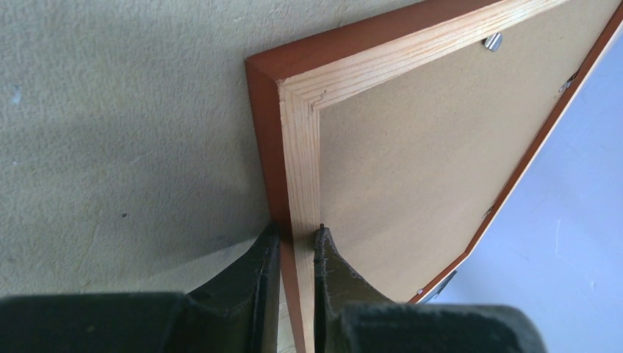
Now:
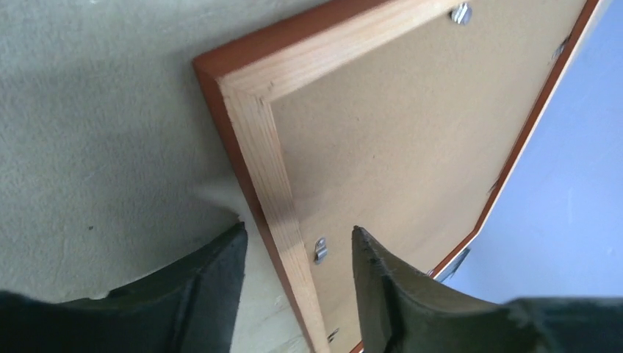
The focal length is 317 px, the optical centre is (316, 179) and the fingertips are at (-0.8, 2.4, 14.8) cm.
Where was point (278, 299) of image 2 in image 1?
[281, 307]
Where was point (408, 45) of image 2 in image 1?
[442, 66]
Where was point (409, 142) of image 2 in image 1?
[424, 161]
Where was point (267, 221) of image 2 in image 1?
[293, 227]
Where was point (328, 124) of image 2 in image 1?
[360, 136]
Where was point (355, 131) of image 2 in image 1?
[382, 145]
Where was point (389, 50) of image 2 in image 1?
[426, 69]
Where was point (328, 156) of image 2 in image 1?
[353, 167]
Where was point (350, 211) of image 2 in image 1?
[362, 224]
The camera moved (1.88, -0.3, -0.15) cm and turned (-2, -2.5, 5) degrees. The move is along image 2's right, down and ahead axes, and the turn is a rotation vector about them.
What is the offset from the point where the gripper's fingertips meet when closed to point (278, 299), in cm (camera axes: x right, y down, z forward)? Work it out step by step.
In image 1: (281, 307)
Lens distortion: small
Corrected for the turn = (281, 307) rotated by (2, 2.5, -5) degrees = (306, 296)
Disparity in x = 306 - 278 = 28 px
Pixels from centre = 306 - 316 = -10 px
Depth = (focal length * move right - pixels from centre * move ahead) / disparity = (317 * 1.88 - (-10) * (-0.15)) / 28 = (595.96 - 1.5) / 28 = 594.46 / 28 = 21.2 cm
Right of the camera = (x - centre x) * depth / focal length = (278 - 316) * 21.2 / 317 = -2.5 cm
Down from the camera = (y - centre y) * depth / focal length = (299 - 179) * 21.2 / 317 = 8.0 cm
From the fingertips = (right, down, depth) - fingertips = (-2.5, 8.0, 21.2) - (-0.8, 2.4, 14.8) = (-1.7, 5.6, 6.4) cm
Between the fingers? no
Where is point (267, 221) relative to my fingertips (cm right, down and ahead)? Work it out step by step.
In image 1: (293, 227)
Lens distortion: small
Corrected for the turn = (293, 227) rotated by (2, 2.5, -5) degrees = (311, 217)
Disparity in x = 311 - 267 = 44 px
Pixels from centre = 311 - 316 = -5 px
Depth = (focal length * move right - pixels from centre * move ahead) / disparity = (317 * 1.88 - (-5) * (-0.15)) / 44 = (595.96 - 0.75) / 44 = 595.21 / 44 = 13.5 cm
Right of the camera = (x - centre x) * depth / focal length = (267 - 316) * 13.5 / 317 = -2.1 cm
Down from the camera = (y - centre y) * depth / focal length = (221 - 179) * 13.5 / 317 = 1.8 cm
From the fingertips = (right, down, depth) - fingertips = (-2.1, 1.8, 13.5) - (-0.8, 2.4, 14.8) = (-1.3, -0.6, -1.3) cm
Between the fingers? maybe
